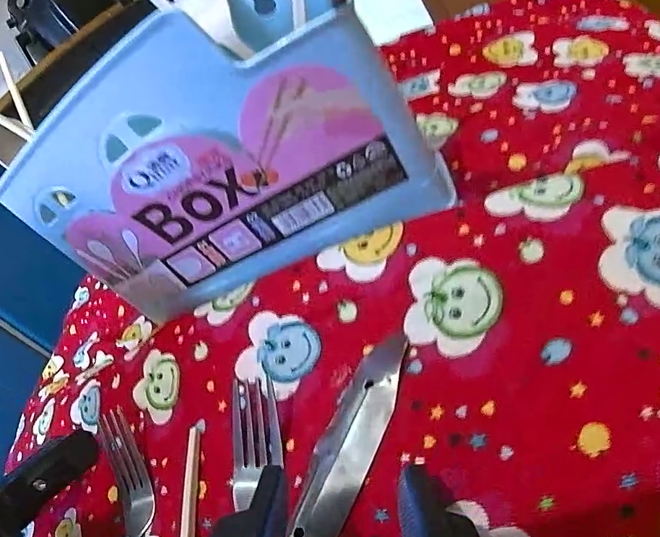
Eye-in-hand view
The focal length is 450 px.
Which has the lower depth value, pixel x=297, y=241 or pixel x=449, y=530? Pixel x=449, y=530.
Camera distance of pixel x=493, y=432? Roughly 11.5 cm.
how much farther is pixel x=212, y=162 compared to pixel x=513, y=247 Roughly 2.6 cm.
